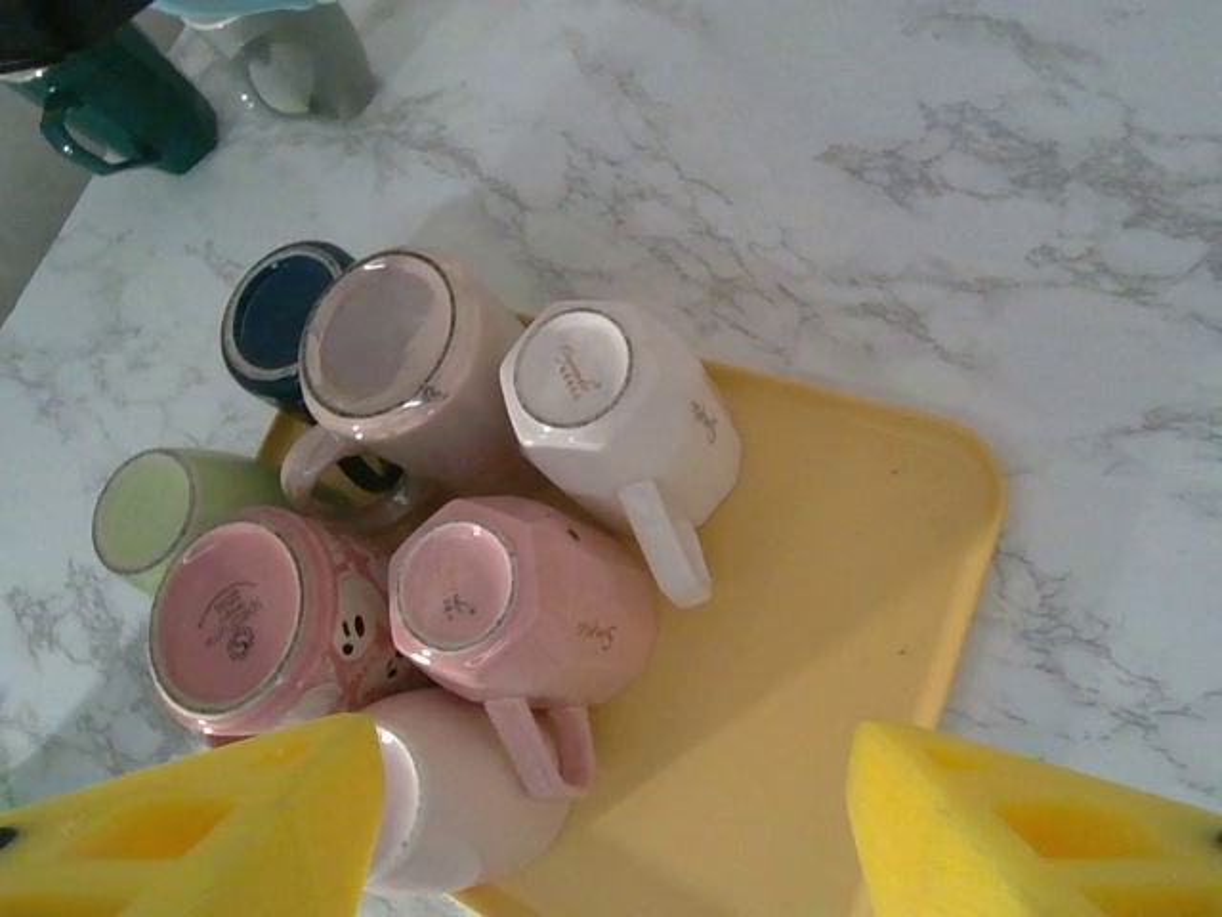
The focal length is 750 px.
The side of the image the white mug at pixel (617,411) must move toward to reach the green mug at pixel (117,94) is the left.
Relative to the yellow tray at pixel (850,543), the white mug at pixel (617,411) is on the left in the image.
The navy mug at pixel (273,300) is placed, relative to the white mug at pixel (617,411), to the left in this shot.
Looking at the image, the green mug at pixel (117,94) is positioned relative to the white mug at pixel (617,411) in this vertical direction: up.
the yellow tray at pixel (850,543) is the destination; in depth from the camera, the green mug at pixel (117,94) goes closer
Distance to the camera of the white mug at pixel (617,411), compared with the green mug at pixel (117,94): closer.
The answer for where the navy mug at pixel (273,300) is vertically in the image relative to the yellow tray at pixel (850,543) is up.
